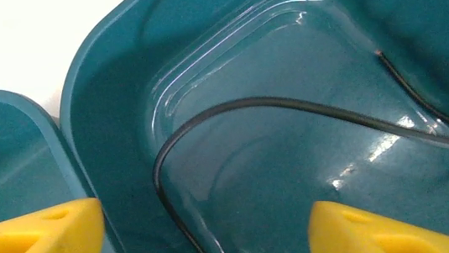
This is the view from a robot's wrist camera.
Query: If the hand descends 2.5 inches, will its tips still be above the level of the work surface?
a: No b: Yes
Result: b
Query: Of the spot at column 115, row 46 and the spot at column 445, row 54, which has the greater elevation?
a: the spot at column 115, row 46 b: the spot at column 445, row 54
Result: a
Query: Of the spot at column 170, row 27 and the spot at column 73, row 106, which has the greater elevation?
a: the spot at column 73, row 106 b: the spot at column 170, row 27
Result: a
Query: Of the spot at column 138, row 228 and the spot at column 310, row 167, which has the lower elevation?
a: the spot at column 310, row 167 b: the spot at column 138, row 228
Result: a
